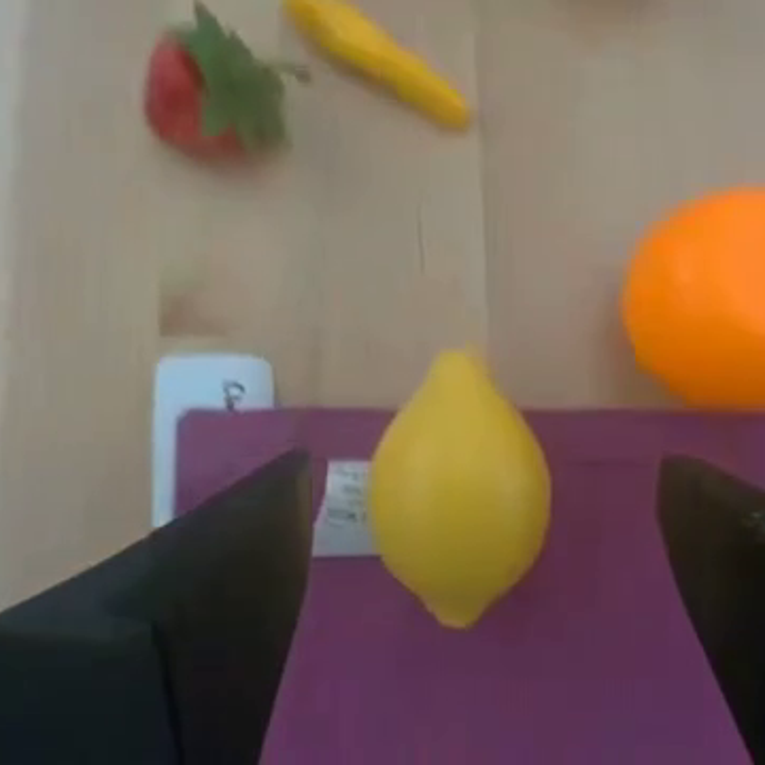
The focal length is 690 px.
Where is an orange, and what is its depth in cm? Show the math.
Position in the image: (740, 300)
Edges: (742, 188), (742, 409)
Size in pixels = 409 - 188 = 221 px
True size ~ 5.0 cm
Depth = focal length * true size / size in pixels = 690 * 5.0 / 221 = 15.6 cm
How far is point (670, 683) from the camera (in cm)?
17.5
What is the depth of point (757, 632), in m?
0.08
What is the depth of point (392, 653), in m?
0.18
